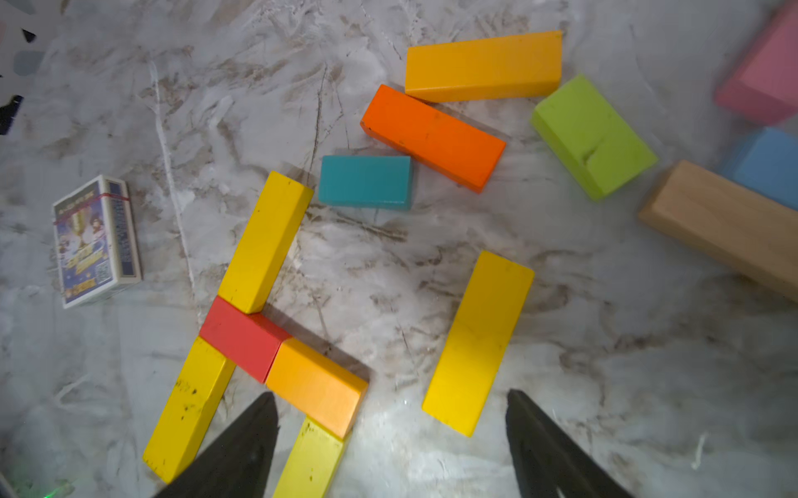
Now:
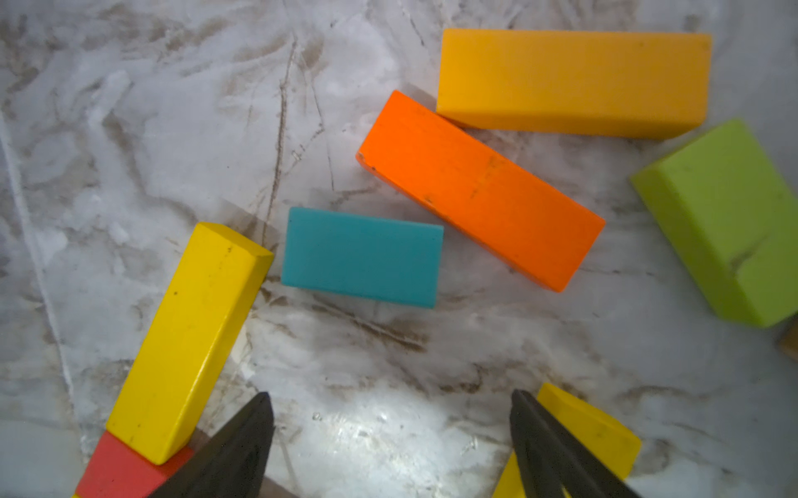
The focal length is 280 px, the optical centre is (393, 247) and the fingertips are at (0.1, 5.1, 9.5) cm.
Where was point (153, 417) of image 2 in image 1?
[244, 284]
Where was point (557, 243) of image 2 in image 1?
[477, 159]
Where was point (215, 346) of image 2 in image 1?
[279, 244]
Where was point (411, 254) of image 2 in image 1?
[392, 173]
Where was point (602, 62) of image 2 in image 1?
[499, 53]
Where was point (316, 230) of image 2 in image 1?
[337, 168]
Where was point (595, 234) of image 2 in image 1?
[501, 151]
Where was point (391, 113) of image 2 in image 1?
[379, 96]
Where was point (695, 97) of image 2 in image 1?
[554, 66]
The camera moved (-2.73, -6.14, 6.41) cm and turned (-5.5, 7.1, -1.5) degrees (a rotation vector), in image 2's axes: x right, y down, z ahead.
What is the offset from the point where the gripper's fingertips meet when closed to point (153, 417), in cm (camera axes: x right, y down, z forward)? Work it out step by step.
Same point in image 1: (244, 284)
Lens distortion: small
Corrected for the turn = (244, 284) rotated by (5.5, -7.1, 1.5) degrees = (197, 254)
Disparity in y = 254 − 417 = -163 px
Pixels from centre = 254 − 247 = 7 px
Depth = (focal length × move down − pixels from centre × move ahead) / disparity = (280 × (-6.14) − 7 × 6.41) / (-163) = (-1719.2 − 44.87) / (-163) = -1764.07 / (-163) = 10.8 cm
Right of the camera ≈ -9.2 cm
Down from the camera ≈ 6.1 cm
From the fingertips = (right, down, depth) − fingertips = (-9.2, 6.1, 10.8) − (0.1, 5.1, 9.5) = (-9.3, 1.0, 1.3) cm
Between the fingers? no
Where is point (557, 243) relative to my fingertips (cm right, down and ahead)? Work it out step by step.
Same point in image 1: (477, 159)
Lens distortion: small
Corrected for the turn = (477, 159) rotated by (5.5, -7.1, 1.5) degrees = (445, 133)
Disparity in x = 445 − 557 = -112 px
Pixels from centre = 445 − 393 = 52 px
Depth = (focal length × move right − pixels from centre × move ahead) / disparity = (280 × (-2.73) − 52 × 6.41) / (-112) = (-764.4 − 333.32) / (-112) = -1097.72 / (-112) = 9.8 cm
Right of the camera = (x − centre x) × depth / focal length = (557 − 393) × 9.8 / 280 = 5.7 cm
Down from the camera = (y − centre y) × depth / focal length = (243 − 247) × 9.8 / 280 = -0.1 cm
From the fingertips = (right, down, depth) − fingertips = (5.7, -0.1, 9.8) − (0.1, 5.1, 9.5) = (5.6, -5.2, 0.3) cm
Between the fingers? no
